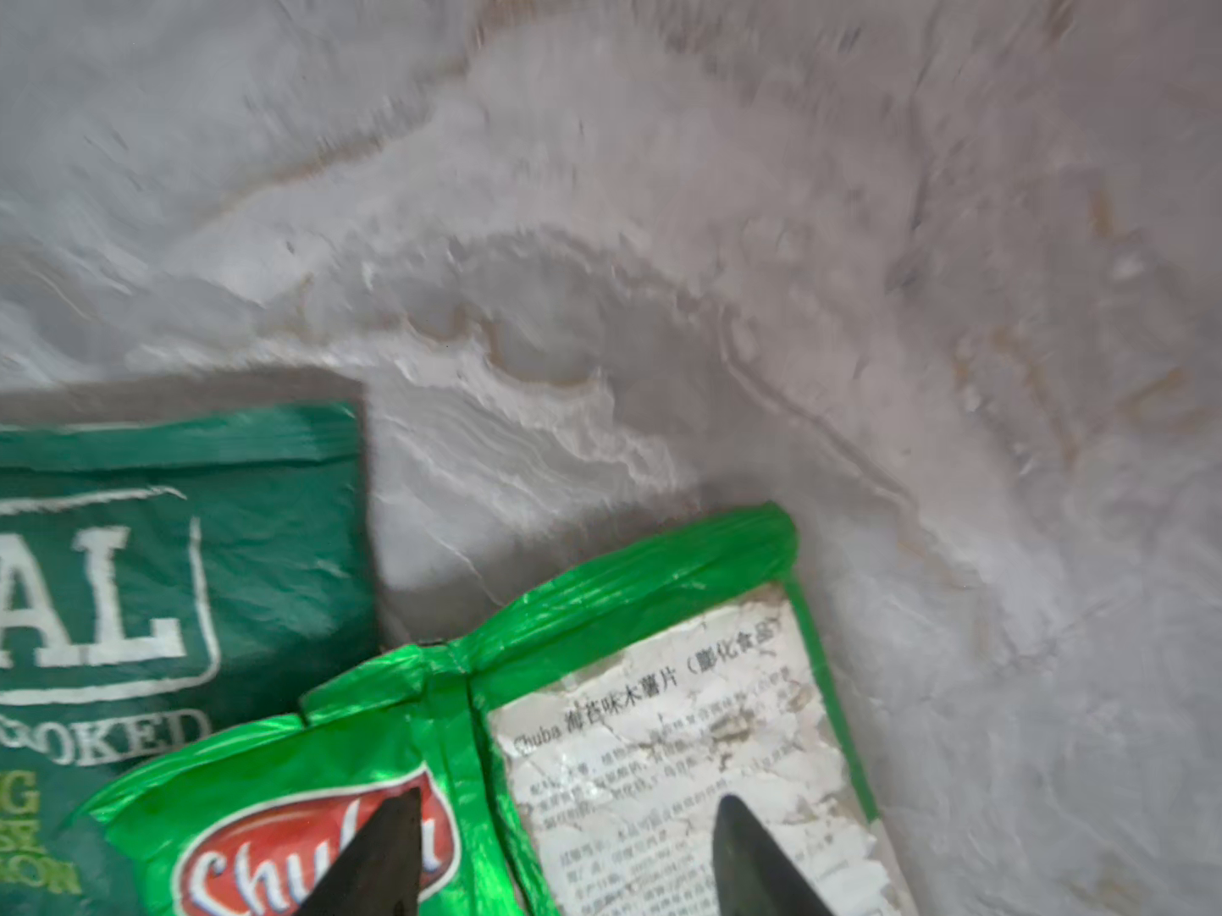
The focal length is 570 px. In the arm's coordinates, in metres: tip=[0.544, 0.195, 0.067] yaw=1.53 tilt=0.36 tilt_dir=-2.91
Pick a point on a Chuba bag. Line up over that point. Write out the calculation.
Chuba bag: at (631, 731)
Where the gripper would land: (583, 737)
Offset right in the picture ≈ 0.010 m
Offset up in the picture ≈ 0.001 m
Picture right, in the arm's axes = (cos(yaw), sin(yaw)) = (cos(1.53), sin(1.53)) = (0.041, 0.999)
Picture up, in the arm's axes = (-sin(yaw), cos(yaw)) = (-0.999, 0.041)
Move = offset right * picture right + offset up * picture up = 0.010 * (0.041, 0.999) + 0.001 * (-0.999, 0.041) = (-0.001, 0.010) m
New position = tip + move = (0.544, 0.195) + (-0.001, 0.010) = (0.543, 0.205) m
Distance to move = sqrt((-0.001)^2 + 0.010^2) = 0.010 m
Already lined up (within 0.02 m)? 0.010 < 0.02, so yes
